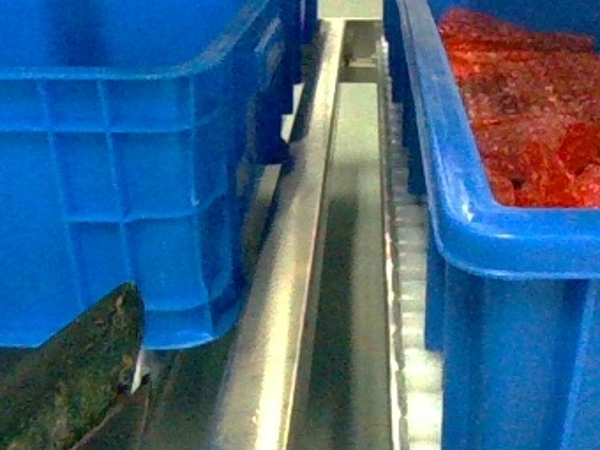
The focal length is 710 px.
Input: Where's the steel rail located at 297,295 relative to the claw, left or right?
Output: Left.
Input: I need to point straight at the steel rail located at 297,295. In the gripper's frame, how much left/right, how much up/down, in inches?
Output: Left 2.0 inches, down 8.5 inches.
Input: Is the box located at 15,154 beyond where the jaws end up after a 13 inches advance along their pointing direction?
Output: No.
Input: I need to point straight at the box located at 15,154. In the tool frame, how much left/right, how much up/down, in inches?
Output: Left 7.1 inches, down 4.0 inches.
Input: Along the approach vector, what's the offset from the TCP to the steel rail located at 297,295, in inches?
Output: 9.5 inches.
